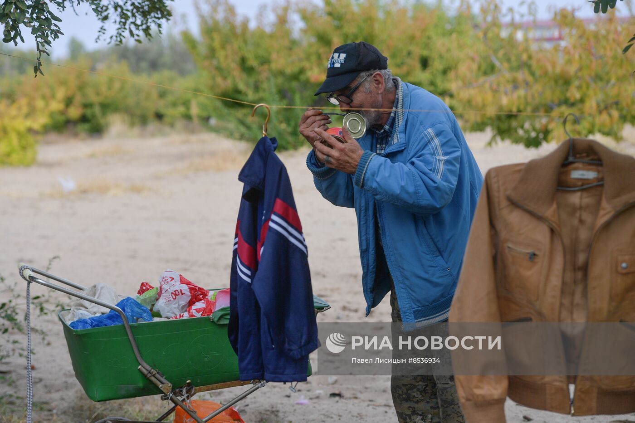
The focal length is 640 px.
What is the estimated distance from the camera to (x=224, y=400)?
4.60m

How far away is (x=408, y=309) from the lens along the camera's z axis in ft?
9.64

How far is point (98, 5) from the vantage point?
3723mm

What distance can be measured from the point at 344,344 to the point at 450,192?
2.54 metres

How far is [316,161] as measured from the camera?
10.3ft

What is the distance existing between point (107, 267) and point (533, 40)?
22.3 feet

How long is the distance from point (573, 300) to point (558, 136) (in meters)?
6.20

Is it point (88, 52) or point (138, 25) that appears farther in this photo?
point (88, 52)

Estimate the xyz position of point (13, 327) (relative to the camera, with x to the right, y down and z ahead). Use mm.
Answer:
(-2312, 880, 4848)

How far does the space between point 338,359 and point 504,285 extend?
3.37m

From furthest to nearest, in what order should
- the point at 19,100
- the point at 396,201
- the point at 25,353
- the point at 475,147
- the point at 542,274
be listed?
the point at 19,100
the point at 475,147
the point at 25,353
the point at 396,201
the point at 542,274

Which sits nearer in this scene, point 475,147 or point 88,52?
point 475,147

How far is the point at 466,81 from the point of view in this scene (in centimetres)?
920

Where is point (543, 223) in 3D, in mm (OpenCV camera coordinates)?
(775, 42, 2188)

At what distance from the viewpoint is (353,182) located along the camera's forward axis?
10.4 ft

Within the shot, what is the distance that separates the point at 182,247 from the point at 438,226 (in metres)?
6.74

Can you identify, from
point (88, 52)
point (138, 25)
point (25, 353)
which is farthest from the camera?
point (88, 52)

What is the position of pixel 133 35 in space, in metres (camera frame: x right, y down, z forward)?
(-1.11, -1.06, 3.85)

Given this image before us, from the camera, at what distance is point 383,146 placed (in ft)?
10.4

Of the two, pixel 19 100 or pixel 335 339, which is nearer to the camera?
pixel 335 339

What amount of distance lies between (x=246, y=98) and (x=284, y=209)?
15206mm

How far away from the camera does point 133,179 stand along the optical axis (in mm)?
15344

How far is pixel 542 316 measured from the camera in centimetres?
222
